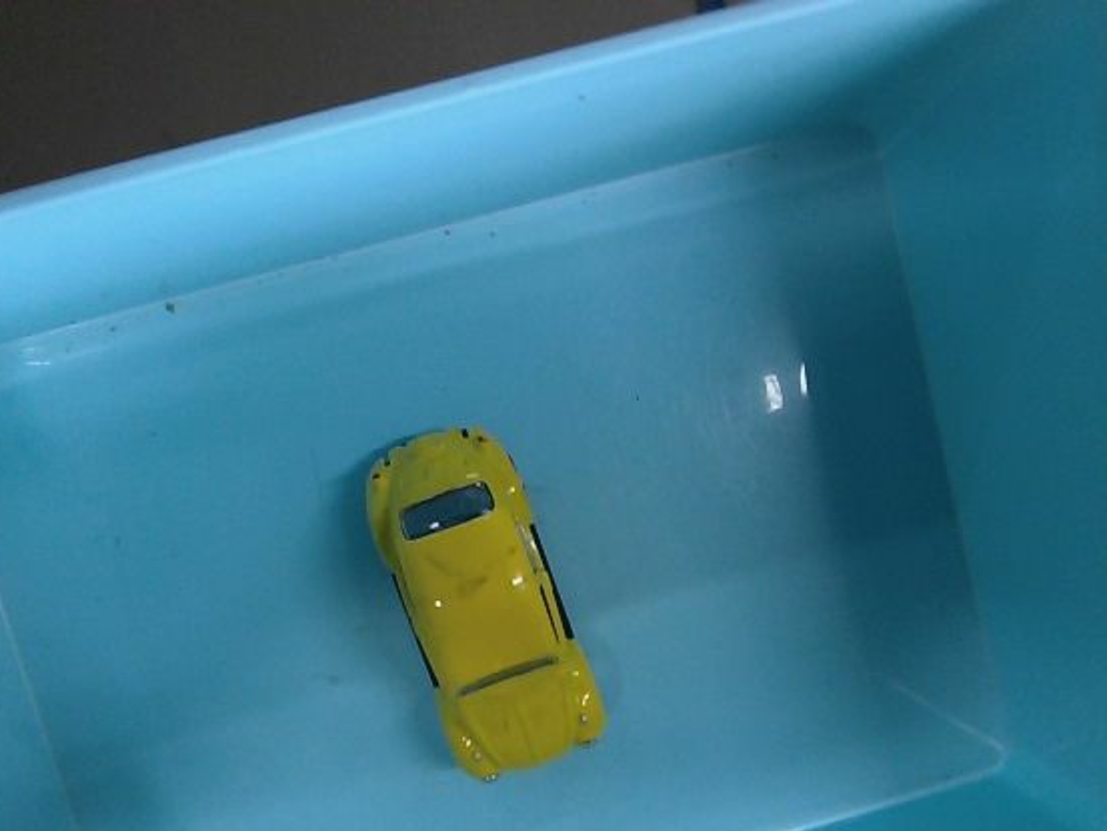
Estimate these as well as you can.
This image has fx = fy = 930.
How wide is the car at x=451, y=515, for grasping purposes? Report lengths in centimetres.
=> Around 4.4 centimetres
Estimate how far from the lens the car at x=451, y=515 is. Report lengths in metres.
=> Around 0.267 metres
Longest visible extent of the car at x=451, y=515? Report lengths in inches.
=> Around 4.1 inches
